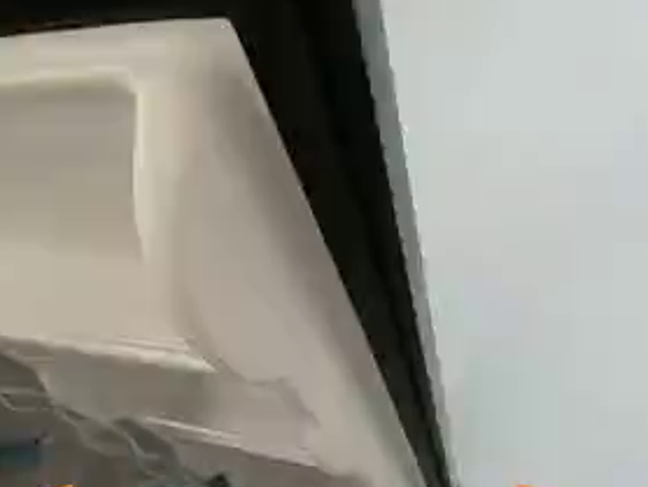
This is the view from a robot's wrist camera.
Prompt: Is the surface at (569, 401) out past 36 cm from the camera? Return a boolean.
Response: true

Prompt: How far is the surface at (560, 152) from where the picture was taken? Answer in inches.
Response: 44.2 in

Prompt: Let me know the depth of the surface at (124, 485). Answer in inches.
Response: 29.5 in

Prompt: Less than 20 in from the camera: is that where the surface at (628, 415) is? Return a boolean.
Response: false

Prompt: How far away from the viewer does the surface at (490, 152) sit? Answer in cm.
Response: 115.5 cm

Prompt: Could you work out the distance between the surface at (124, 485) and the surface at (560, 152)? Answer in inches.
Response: 38.1 in

